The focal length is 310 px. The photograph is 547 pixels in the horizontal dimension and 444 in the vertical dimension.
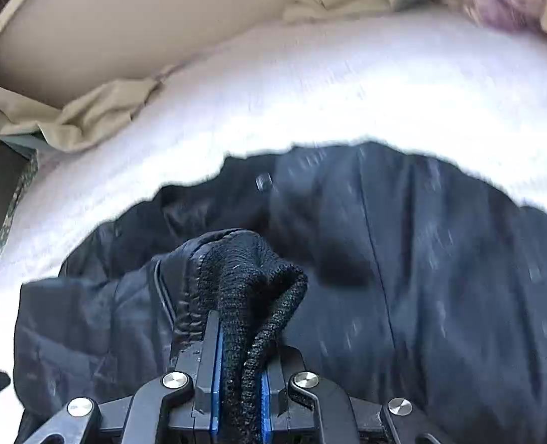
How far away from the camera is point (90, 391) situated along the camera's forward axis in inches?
8.45

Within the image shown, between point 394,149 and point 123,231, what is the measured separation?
0.297 metres

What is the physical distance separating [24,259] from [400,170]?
29.37 inches

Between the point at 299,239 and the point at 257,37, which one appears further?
the point at 257,37

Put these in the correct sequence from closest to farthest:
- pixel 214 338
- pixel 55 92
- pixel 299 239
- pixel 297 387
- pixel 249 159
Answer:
pixel 297 387 < pixel 214 338 < pixel 299 239 < pixel 249 159 < pixel 55 92

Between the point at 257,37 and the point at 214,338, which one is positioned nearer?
the point at 214,338

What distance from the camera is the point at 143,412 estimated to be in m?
0.058

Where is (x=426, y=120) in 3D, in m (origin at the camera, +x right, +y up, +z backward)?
(0.154, 0.101, -0.270)

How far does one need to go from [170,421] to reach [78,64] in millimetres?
981

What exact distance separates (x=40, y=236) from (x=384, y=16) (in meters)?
0.848

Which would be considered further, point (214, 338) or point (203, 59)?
point (203, 59)

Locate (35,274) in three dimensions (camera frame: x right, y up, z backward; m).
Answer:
(-0.466, -0.097, -0.473)

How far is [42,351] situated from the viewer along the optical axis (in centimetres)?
24.8

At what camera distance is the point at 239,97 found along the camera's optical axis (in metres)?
0.476

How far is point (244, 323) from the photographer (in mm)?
103

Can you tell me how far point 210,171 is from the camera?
0.387 metres

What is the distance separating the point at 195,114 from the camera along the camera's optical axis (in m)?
0.511

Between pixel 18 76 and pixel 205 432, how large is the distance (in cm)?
113.3

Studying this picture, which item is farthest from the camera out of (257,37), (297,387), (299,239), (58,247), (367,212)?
(257,37)

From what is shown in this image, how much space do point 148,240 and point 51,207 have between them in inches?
19.46

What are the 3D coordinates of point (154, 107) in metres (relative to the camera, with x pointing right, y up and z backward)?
(-0.259, 0.264, -0.630)

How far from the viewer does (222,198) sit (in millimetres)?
302

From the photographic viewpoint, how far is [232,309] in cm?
10.7
